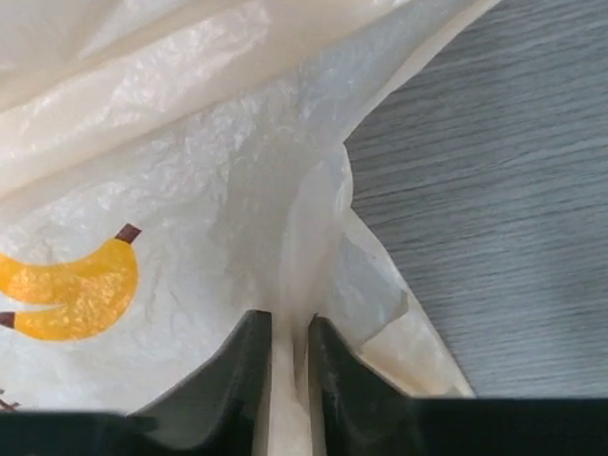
Is the point at (226, 347) at a shallower depth than the point at (289, 18)? (Y/N)
Answer:
Y
At what distance from the camera does the point at (455, 340) appear (cm)? Number only.
Answer:
18.7
Could you check if the point at (334, 102) is closer to the camera than 9 centimeters? (Y/N)
Answer:
N
Measure how far the point at (334, 102) and the point at (58, 81) are from each other. Report lengths in cm. Number only.
Answer:
9.3
Let me know the depth of the point at (361, 85). Report lengths in cm. Number only.
Answer:
17.8
What's the depth to the point at (460, 117) (cm)? Number only.
Answer:
17.9
